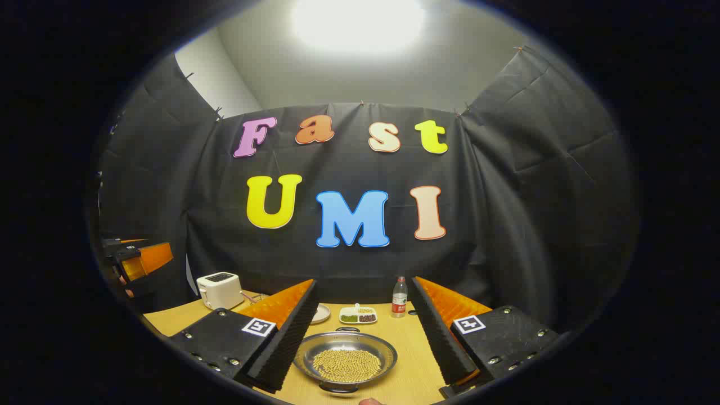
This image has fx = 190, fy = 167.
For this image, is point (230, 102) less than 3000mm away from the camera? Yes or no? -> Yes
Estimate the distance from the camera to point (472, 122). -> Approximately 898mm
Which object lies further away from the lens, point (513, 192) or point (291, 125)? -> Point (291, 125)
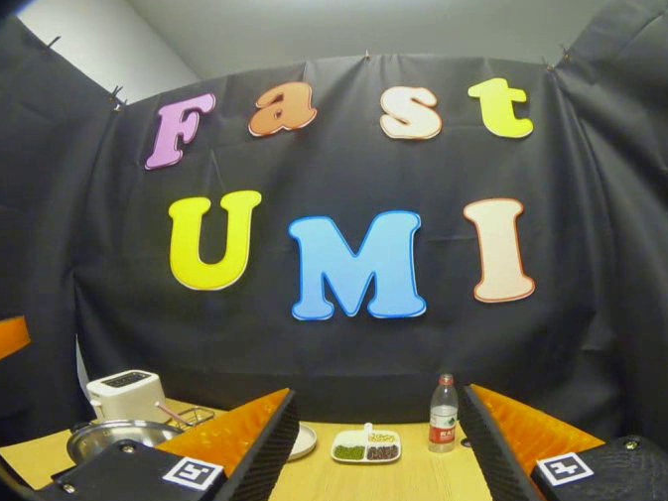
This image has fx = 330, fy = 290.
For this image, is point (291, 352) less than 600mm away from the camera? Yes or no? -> No
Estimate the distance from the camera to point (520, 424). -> Approximately 89mm
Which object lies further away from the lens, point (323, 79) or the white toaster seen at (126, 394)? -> Point (323, 79)
